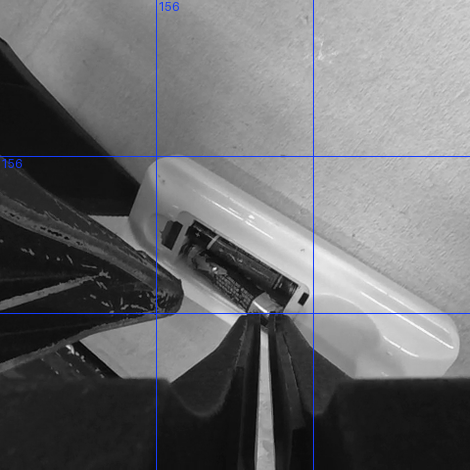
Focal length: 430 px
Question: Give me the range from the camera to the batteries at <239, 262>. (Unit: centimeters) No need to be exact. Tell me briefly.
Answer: The depth is 16 cm.

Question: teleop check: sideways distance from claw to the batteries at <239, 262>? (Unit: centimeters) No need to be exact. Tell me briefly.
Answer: 1 cm left, roughly.

